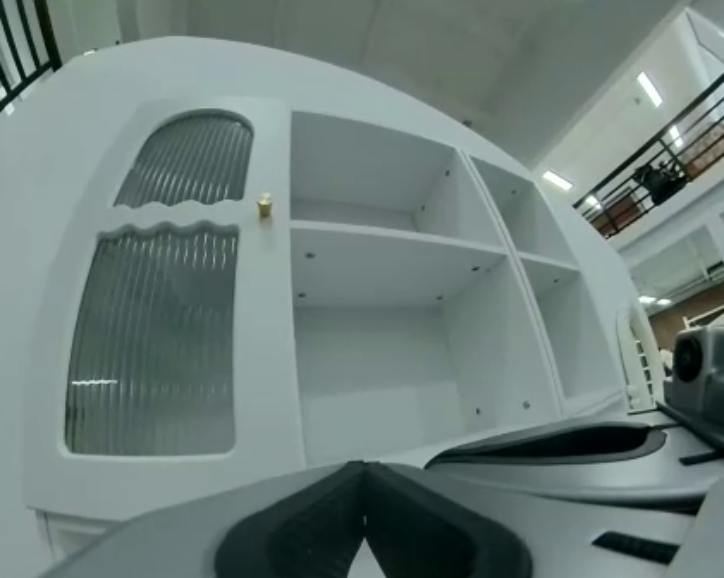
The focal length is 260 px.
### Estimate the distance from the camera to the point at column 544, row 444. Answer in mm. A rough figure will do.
87 mm

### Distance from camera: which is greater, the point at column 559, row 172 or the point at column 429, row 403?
the point at column 559, row 172

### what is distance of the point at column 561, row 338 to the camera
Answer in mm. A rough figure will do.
568 mm

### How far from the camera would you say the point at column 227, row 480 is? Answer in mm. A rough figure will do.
166 mm

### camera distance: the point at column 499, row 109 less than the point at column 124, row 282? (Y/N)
N

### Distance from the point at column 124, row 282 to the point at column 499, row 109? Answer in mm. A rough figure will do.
5513 mm

